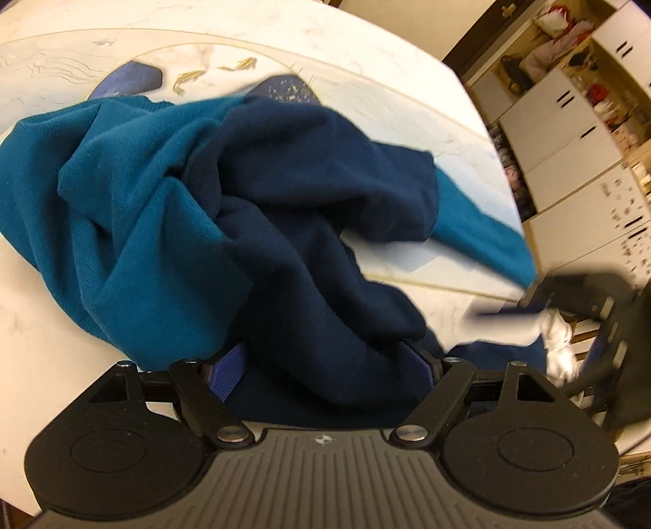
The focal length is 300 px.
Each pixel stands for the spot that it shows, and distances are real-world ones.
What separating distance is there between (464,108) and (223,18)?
42.8cm

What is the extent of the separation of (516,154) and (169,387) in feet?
8.623

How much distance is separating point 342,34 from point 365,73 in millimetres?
115

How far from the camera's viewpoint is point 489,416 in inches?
2.36

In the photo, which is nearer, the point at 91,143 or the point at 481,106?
the point at 91,143

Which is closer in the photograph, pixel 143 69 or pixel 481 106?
pixel 143 69

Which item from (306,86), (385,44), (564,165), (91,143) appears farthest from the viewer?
(564,165)

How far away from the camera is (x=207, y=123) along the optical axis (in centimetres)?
11.9

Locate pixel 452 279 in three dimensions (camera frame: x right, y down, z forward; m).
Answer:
(0.127, 0.009, 0.277)

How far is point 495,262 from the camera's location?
30.6 centimetres

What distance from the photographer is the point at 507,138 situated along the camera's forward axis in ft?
6.658

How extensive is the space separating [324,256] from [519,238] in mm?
333

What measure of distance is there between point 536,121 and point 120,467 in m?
2.711

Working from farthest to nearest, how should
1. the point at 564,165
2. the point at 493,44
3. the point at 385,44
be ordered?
the point at 493,44
the point at 564,165
the point at 385,44

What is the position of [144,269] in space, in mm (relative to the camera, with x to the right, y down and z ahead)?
(-72, 0, 109)

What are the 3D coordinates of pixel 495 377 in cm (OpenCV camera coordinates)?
(5.6, 3.5, 8.3)

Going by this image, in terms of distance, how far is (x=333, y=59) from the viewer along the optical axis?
13.60 inches

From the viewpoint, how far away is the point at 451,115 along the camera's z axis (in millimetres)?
410

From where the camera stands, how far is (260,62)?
11.37 inches

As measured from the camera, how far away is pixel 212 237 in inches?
4.27

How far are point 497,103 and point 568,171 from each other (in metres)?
1.108

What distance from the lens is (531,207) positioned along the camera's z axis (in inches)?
70.49

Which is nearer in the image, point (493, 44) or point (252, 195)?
point (252, 195)
